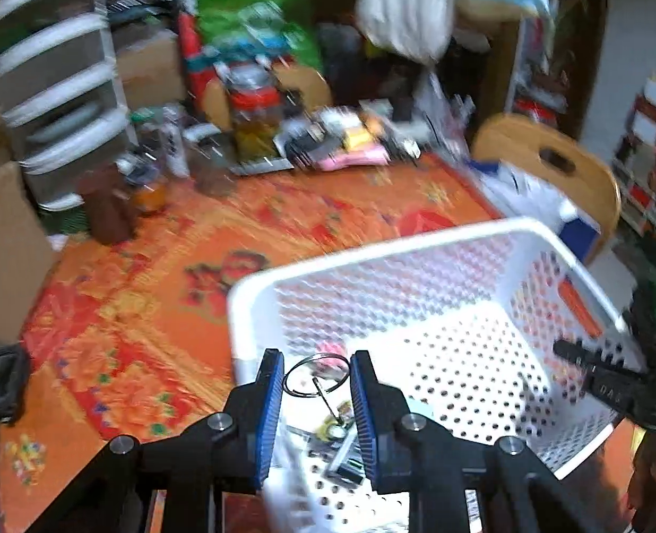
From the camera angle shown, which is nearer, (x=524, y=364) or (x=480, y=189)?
(x=524, y=364)

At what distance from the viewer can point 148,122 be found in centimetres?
52.9

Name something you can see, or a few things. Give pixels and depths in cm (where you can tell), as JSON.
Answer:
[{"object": "silver metal key ring", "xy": [315, 379]}, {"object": "white perforated plastic basket", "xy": [431, 243], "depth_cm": 28.1}]

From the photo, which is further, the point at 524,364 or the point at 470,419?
the point at 524,364

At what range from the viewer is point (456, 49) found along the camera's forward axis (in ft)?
2.716

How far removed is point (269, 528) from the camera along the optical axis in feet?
0.711

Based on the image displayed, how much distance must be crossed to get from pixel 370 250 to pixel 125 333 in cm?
32.1

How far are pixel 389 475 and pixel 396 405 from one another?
25 millimetres

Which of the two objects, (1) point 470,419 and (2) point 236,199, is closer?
(1) point 470,419

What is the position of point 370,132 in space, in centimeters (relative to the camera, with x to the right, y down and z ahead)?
(8.9, -27.5, 63.4)

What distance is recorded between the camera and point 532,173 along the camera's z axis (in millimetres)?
669

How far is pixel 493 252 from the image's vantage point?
1.015 feet

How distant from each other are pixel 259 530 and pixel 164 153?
2.003ft

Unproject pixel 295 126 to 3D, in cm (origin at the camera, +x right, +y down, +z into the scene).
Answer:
(-6.1, -27.8, 60.5)

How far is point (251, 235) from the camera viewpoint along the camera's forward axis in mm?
481

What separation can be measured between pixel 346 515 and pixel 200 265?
1.193 ft

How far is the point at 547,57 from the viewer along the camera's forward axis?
1.507 metres

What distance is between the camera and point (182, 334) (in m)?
0.361
